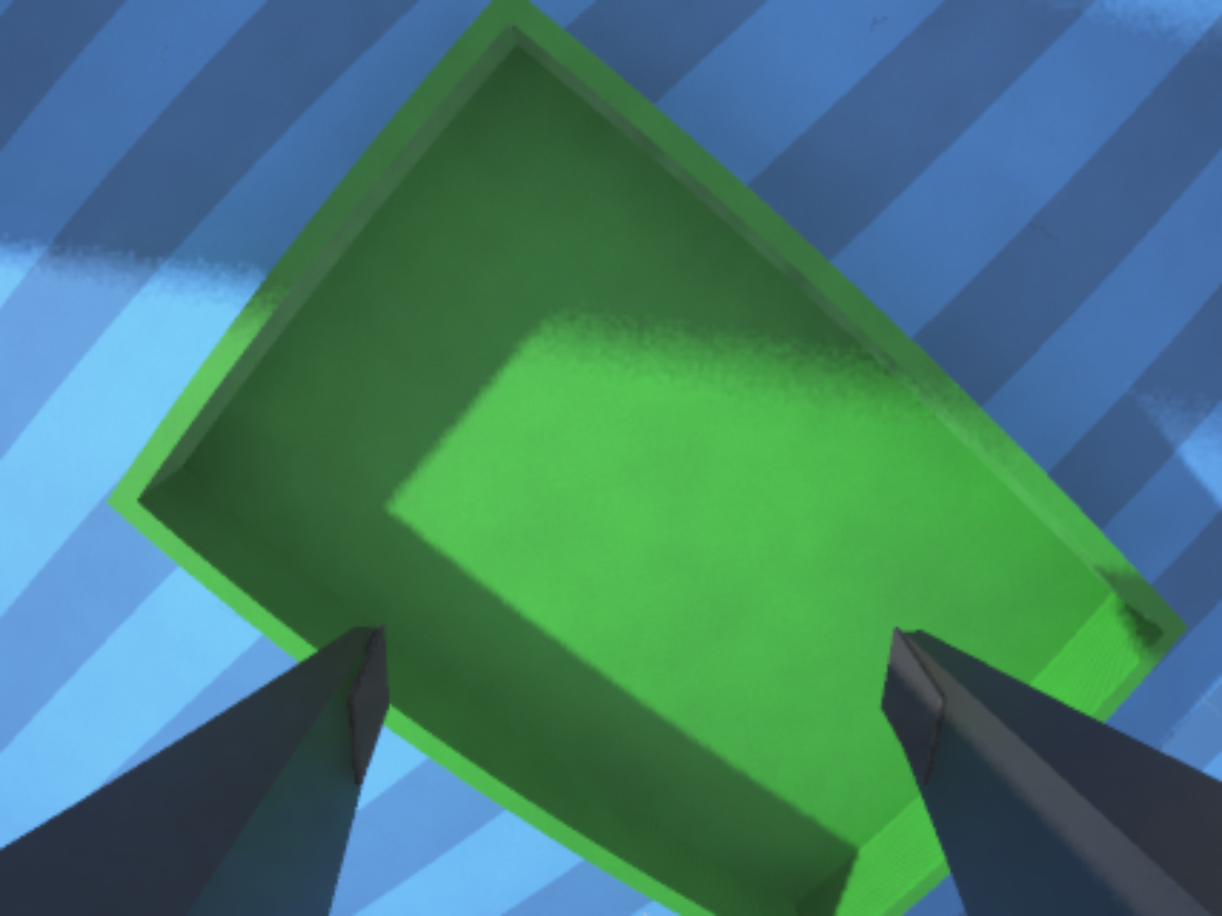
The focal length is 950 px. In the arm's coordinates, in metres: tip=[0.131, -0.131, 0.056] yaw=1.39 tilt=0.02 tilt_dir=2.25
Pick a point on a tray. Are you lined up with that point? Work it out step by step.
Tray: at (628, 499)
Spot straight below the gripper: (611, 490)
Gap right in the image ≈ 0.004 m
Gap up in the image ≈ -0.002 m
Image right, in the arm's axes = (cos(yaw), sin(yaw)) = (cos(1.39), sin(1.39)) = (0.180, 0.984)
Image up, in the arm's axes = (-sin(yaw), cos(yaw)) = (-0.984, 0.180)
Move = gap right × image right + gap up × image up = 0.004 × (0.180, 0.984) + (-0.002) × (-0.984, 0.180) = (0.003, 0.004) m
Goal = tip + move = (0.131, -0.131) + (0.003, 0.004) = (0.134, -0.127) m
Distance to move = √(0.003² + 0.004²) = 0.005 m
Lined up (within 0.02 m)? 0.005 < 0.02, so yes
